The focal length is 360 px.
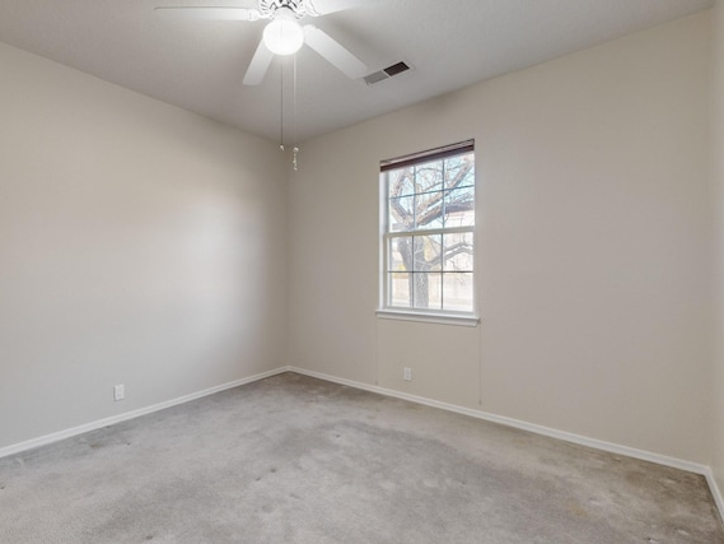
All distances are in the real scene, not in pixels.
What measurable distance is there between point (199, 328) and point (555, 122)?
3480 millimetres

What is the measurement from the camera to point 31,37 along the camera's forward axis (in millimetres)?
2245

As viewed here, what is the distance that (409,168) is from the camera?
3.55 metres

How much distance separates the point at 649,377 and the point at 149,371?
3.73 m

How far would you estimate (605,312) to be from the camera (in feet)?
8.29

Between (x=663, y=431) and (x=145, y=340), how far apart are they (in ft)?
12.5

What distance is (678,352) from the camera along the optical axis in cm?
231

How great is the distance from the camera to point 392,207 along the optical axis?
368 cm

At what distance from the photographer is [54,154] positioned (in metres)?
2.51

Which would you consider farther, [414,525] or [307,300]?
[307,300]

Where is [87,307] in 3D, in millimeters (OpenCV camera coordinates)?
(-2109, 273, 2679)

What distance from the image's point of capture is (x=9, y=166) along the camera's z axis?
2313 millimetres

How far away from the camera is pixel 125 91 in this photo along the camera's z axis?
114 inches

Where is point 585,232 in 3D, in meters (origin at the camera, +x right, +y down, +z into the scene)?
(1.54, -0.27, 2.60)

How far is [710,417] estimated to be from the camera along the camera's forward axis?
2213mm

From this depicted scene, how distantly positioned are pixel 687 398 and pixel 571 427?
684mm

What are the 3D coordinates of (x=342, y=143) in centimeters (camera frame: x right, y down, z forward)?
(-22, -138, 391)

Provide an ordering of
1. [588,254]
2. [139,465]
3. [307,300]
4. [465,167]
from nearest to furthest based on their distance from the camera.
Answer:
1. [139,465]
2. [588,254]
3. [465,167]
4. [307,300]

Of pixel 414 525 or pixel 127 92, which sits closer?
pixel 414 525

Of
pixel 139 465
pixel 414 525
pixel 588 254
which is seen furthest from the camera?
pixel 588 254

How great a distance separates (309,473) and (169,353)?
6.06ft

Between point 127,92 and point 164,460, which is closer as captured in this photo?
point 164,460

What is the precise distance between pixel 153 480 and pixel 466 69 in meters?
3.46
